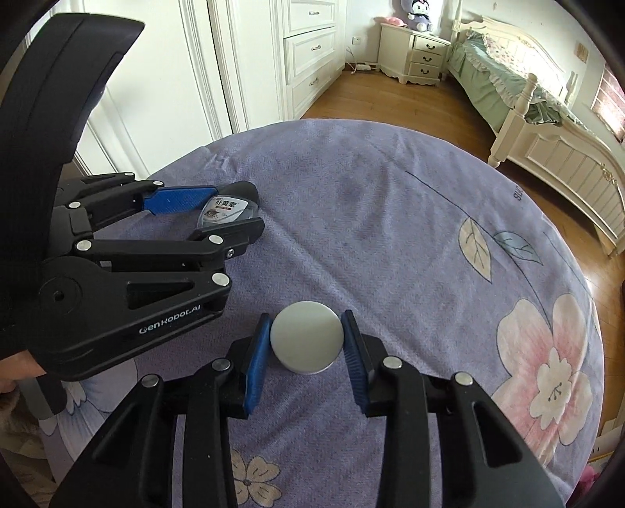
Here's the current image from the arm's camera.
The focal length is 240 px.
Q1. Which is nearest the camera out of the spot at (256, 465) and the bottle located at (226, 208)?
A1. The spot at (256, 465)

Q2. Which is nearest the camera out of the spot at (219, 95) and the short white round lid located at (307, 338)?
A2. The short white round lid located at (307, 338)

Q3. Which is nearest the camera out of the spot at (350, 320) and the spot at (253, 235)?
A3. The spot at (350, 320)

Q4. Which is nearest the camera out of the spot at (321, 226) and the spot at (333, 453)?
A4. The spot at (333, 453)

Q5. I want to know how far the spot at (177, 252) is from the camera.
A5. 86 millimeters

